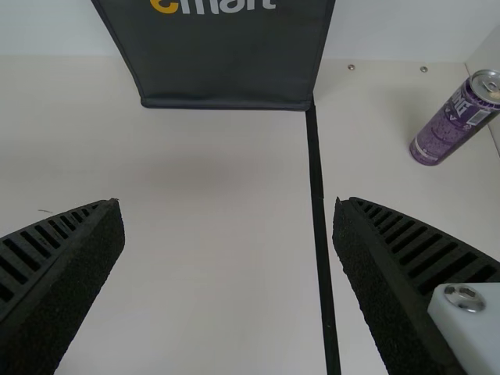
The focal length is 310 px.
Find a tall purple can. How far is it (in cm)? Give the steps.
Location: (449, 130)
Endpoints: (446, 102), (473, 134)
Span in pixels = sqrt((473 - 446)**2 + (134 - 102)**2) = 42 px
Physical span ~ 5.7 cm
Distance = focal length * physical span / span in pixels = 310 * 5.7 / 42 = 42.1 cm
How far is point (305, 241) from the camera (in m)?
0.44
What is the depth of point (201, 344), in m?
0.39
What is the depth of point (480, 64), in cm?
56.5
